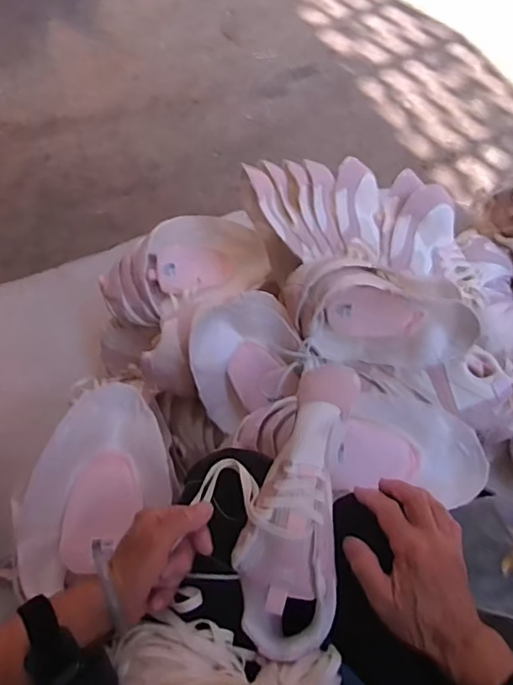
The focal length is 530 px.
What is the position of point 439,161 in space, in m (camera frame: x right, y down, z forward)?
(0.425, -0.419, 1.227)

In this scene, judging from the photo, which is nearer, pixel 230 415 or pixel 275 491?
pixel 275 491

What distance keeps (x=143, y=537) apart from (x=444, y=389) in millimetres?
432

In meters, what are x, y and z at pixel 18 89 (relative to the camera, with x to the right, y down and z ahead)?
(-0.623, -0.661, 1.381)

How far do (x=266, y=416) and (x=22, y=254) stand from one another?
0.774m

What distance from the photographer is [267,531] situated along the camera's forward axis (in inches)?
17.04

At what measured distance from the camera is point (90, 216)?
1.168 meters

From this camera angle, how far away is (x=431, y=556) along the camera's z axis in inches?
16.83

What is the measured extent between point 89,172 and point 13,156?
0.203 metres

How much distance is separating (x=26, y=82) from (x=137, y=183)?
20.18 inches

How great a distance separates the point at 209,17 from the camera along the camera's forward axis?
1.534 meters

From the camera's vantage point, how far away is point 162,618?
1.532 ft

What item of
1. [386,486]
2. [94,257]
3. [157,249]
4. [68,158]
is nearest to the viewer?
[386,486]

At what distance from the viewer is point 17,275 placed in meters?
1.131

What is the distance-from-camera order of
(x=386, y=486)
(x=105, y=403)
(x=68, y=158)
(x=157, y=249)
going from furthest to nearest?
(x=68, y=158), (x=157, y=249), (x=105, y=403), (x=386, y=486)

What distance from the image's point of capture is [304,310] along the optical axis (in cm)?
69.4

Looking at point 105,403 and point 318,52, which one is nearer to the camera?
point 105,403

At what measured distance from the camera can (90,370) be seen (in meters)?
1.053

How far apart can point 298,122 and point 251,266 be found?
551 millimetres

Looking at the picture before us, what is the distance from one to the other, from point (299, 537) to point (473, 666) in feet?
0.502

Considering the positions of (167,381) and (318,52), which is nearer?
(167,381)

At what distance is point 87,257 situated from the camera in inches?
43.77

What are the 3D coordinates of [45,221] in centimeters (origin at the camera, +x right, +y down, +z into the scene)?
(-47.0, -26.9, 117.9)
